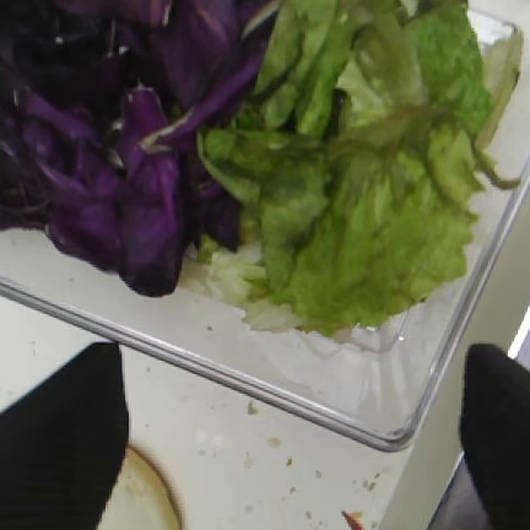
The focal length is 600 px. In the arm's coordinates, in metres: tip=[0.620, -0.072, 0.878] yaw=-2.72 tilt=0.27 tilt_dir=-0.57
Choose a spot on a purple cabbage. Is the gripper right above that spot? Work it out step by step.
Purple cabbage: pixel (85, 109)
Going straight down, the gripper lands at: (321, 308)
Offset right in the image: about -0.075 m
Offset up in the image: about 0.057 m
Image right, in the arm's axes = (cos(yaw), sin(yaw)) = (cos(-2.72), sin(-2.72)) = (-0.912, -0.409)
Image up, in the arm's axes = (-sin(yaw), cos(yaw)) = (0.409, -0.912)
Move = offset right * image right + offset up * image up = -0.075 * (-0.912, -0.409) + 0.057 * (0.409, -0.912) = (0.092, -0.021) m
Target = tip + move = (0.620, -0.072) + (0.092, -0.021) = (0.712, -0.093) m
Length of the move = sqrt(0.092^2 + (-0.021)^2) = 0.094 m
Lined up (within 0.02 m)? 0.094 >= 0.02, so no
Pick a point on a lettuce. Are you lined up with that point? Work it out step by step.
Lettuce: pixel (366, 194)
Going straight down, the gripper lands at: (321, 308)
Offset right in the image: about 0.012 m
Offset up in the image: about 0.035 m
Image right, in the arm's axes = (cos(yaw), sin(yaw)) = (cos(-2.72), sin(-2.72)) = (-0.912, -0.409)
Image up, in the arm's axes = (-sin(yaw), cos(yaw)) = (0.409, -0.912)
Move = offset right * image right + offset up * image up = 0.012 * (-0.912, -0.409) + 0.035 * (0.409, -0.912) = (0.003, -0.037) m
Target = tip + move = (0.620, -0.072) + (0.003, -0.037) = (0.623, -0.109) m
Length of the move = sqrt(0.003^2 + (-0.037)^2) = 0.037 m
Lined up (within 0.02 m)? 0.037 >= 0.02, so no
